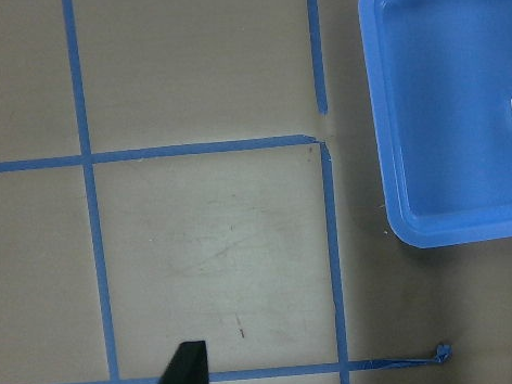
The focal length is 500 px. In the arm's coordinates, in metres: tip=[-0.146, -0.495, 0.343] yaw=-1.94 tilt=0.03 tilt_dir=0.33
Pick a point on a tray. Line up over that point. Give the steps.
Tray: at (463, 43)
Spot straight below the gripper: (343, 191)
Gap right in the image ≈ 0.119 m
Gap up in the image ≈ 0.147 m
Image right, in the arm's axes = (cos(yaw), sin(yaw)) = (cos(-1.94), sin(-1.94)) = (-0.361, -0.933)
Image up, in the arm's axes = (-sin(yaw), cos(yaw)) = (0.933, -0.361)
Move = gap right × image right + gap up × image up = 0.119 × (-0.361, -0.933) + 0.147 × (0.933, -0.361) = (0.094, -0.164) m
Goal = tip + move = (-0.146, -0.495) + (0.094, -0.164) = (-0.052, -0.659) m
Length of the move = √(0.094² + (-0.164)²) = 0.189 m
Lined up to begin with (within 0.02 m)? 0.189 ≥ 0.02, so no
